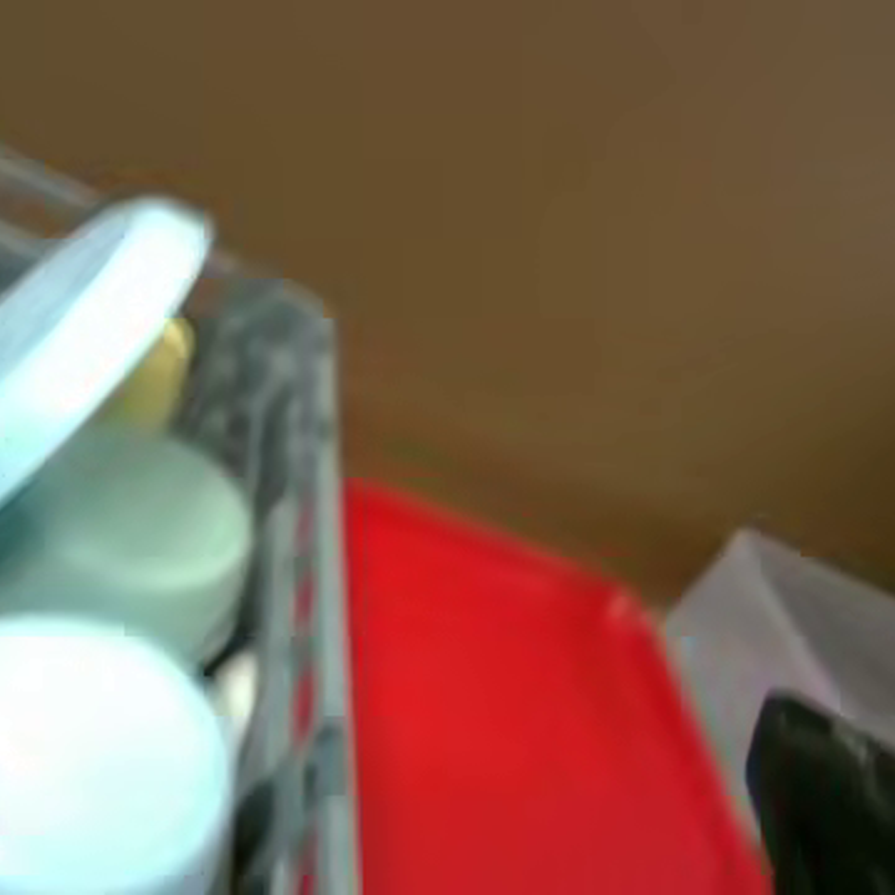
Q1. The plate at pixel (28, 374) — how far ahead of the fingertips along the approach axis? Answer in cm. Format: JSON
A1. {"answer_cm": 15.2}

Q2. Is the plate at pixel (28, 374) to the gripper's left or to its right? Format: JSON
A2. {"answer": "left"}

